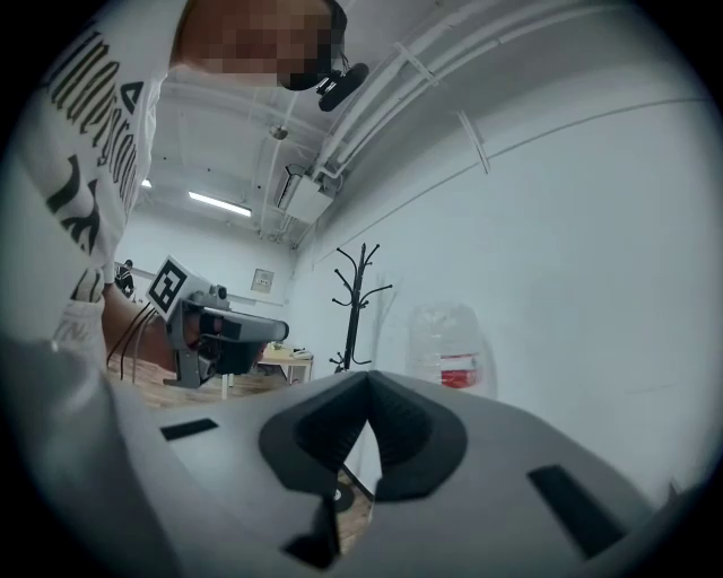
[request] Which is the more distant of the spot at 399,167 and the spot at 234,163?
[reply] the spot at 234,163
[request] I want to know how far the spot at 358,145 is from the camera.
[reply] approximately 128 cm
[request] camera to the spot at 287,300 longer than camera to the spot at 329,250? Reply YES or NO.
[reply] YES
